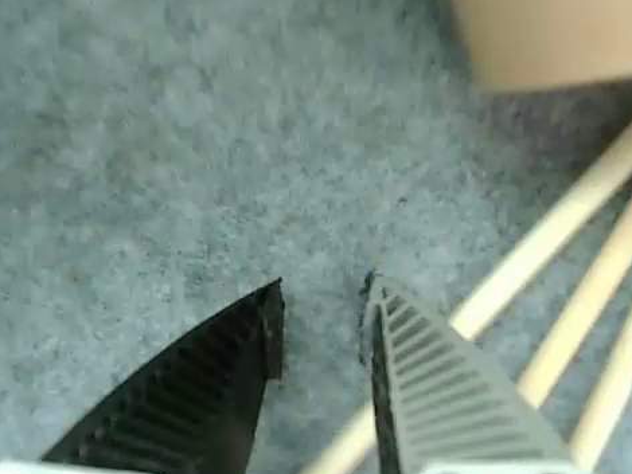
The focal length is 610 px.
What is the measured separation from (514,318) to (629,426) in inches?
1.22

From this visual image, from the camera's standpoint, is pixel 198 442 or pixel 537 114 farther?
pixel 537 114

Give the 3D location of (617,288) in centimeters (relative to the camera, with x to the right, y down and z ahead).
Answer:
(5.8, 1.0, 12.0)

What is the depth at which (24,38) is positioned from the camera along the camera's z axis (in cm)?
12.4

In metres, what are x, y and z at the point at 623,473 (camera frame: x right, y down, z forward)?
(0.061, 0.047, 0.125)

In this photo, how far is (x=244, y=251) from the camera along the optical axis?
125mm

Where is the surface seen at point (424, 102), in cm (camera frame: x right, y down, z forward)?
(2.1, -2.6, 11.9)

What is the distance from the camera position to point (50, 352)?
131 mm

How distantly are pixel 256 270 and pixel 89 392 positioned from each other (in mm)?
46

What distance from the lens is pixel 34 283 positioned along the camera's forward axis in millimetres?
129

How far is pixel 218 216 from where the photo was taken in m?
0.12

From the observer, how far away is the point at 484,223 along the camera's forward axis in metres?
0.12

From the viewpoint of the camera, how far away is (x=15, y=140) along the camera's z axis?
12.6 centimetres

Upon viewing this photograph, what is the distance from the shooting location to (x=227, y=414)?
9.7 cm

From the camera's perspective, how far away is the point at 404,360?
0.337 feet

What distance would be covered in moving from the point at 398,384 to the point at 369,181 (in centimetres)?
4.2

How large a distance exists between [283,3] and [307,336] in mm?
67

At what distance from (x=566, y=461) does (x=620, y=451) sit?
0.05 meters

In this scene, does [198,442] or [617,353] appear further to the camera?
[617,353]

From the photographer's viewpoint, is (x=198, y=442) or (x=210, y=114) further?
(x=210, y=114)
